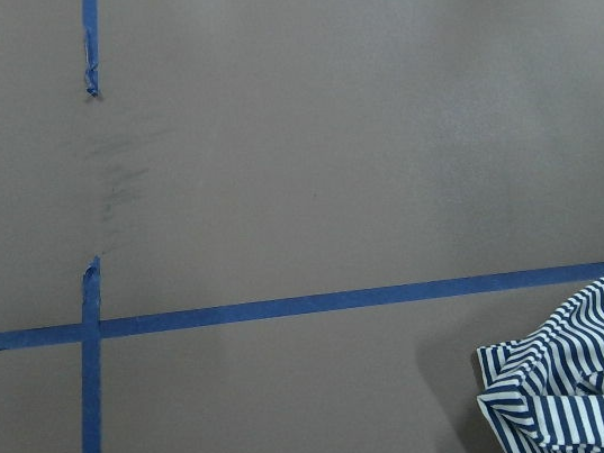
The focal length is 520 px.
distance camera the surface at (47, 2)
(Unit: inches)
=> About 14.0in.
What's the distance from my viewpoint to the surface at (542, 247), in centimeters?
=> It's 32.4cm away.
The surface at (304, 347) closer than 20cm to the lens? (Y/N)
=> N.
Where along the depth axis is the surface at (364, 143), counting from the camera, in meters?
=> 0.337m from the camera.
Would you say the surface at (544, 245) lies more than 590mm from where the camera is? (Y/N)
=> N.
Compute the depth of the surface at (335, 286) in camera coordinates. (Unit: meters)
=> Depth: 0.308m.
